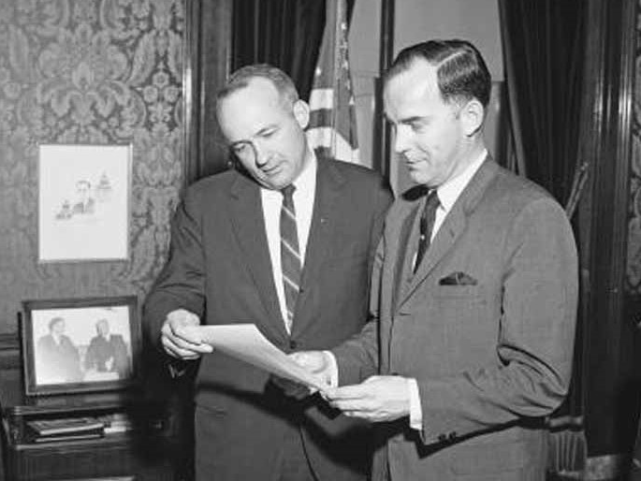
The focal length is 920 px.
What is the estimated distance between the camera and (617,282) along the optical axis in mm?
4871

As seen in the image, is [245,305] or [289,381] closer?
[289,381]

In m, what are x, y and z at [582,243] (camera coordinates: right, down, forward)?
(1.36, 0.02, 4.79)

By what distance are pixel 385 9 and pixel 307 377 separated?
123 inches

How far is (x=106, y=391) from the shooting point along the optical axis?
3645mm

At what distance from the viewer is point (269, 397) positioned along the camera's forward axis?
2629 mm

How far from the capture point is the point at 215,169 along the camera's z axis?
3.95 meters

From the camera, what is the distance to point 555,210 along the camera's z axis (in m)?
1.91

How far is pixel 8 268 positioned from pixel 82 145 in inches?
22.7

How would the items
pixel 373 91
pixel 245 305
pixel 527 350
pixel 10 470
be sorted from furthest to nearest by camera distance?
pixel 373 91 → pixel 10 470 → pixel 245 305 → pixel 527 350

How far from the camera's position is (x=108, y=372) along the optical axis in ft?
12.1

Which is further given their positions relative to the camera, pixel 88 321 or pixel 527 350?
pixel 88 321

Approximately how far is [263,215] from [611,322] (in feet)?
9.32

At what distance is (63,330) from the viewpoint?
3.66 metres

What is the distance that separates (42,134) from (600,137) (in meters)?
2.78

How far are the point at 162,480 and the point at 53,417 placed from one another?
49cm

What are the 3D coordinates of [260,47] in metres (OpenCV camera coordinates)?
(-0.25, -0.82, 3.90)

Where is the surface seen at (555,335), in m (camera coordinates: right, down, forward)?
(0.47, 0.19, 1.86)

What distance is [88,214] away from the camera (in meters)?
3.81

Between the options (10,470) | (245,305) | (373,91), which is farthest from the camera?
(373,91)

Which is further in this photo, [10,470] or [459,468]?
[10,470]

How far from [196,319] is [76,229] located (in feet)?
5.16

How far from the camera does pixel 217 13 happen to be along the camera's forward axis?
391 centimetres
